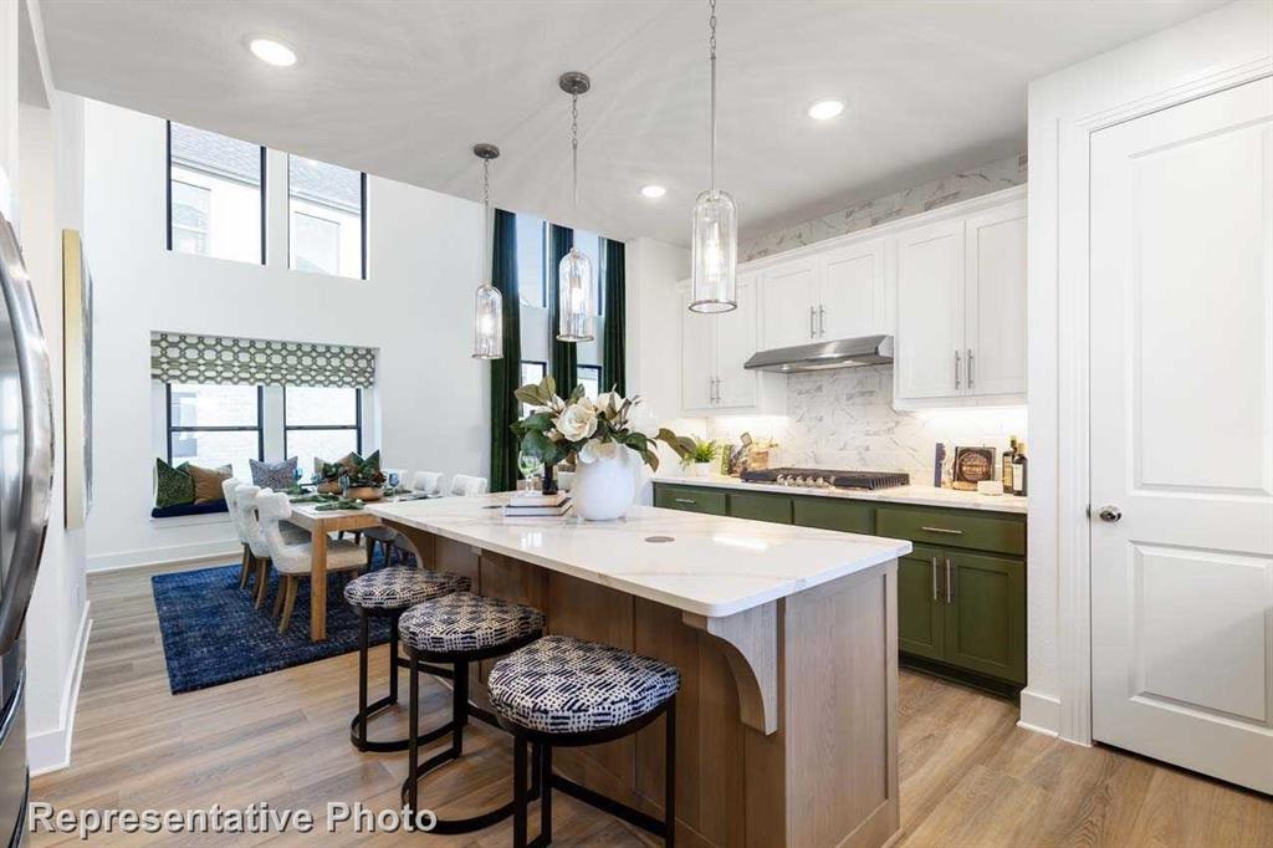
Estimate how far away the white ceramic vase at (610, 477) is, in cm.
211.1
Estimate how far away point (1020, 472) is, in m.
2.975
